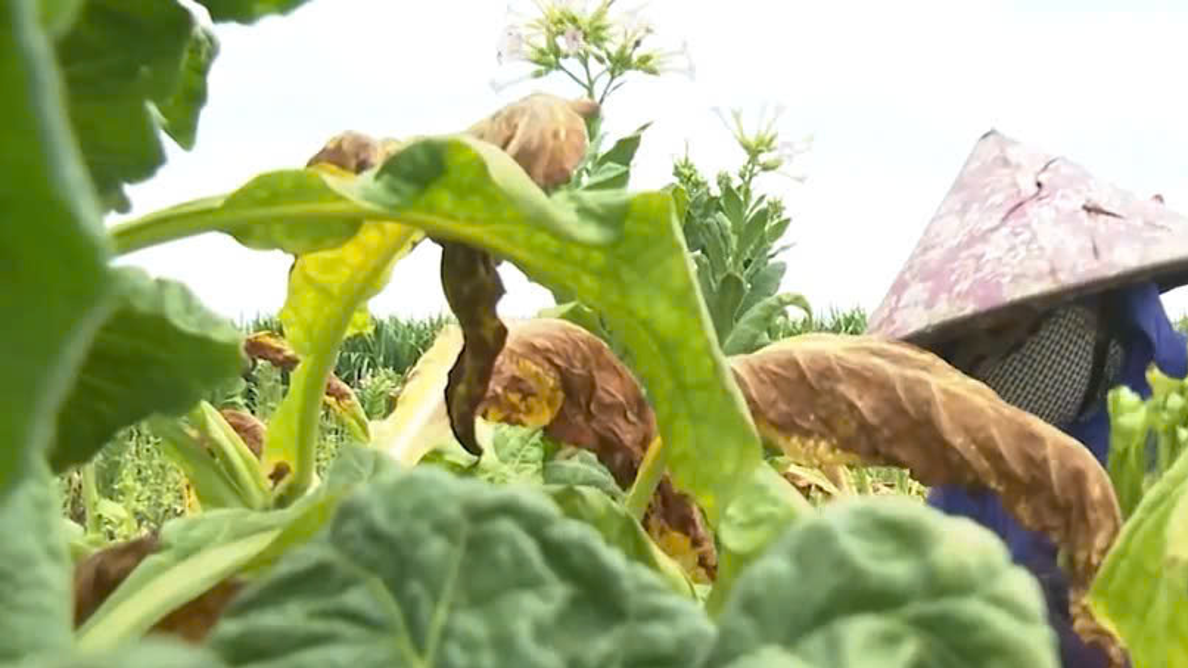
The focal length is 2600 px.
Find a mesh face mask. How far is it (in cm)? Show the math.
Position in the image: (1059, 367)
Endpoints: (1000, 395), (1113, 339)
Span in pixels = √((1113 - 1000)² + (395 - 339)²) = 126 px
True span ≈ 14.7 cm
Depth = focal length × true span / span in pixels = 2600 × 14.7 / 126 = 303.3 cm
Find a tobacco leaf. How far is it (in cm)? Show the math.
Position in the image: (938, 441)
Endpoints: (762, 350), (1115, 534)
Span in pixels = √((1115 - 762)² + (534 - 350)²) = 398 px
True span ≈ 25.0 cm
Depth = focal length × true span / span in pixels = 2600 × 25.0 / 398 = 163.3 cm
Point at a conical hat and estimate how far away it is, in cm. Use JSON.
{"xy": [1038, 244], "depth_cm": 288.9}
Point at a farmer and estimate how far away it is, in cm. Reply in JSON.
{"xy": [1078, 341], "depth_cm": 301.7}
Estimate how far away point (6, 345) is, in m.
1.16
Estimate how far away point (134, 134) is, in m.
1.45
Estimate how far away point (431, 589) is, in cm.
129.9
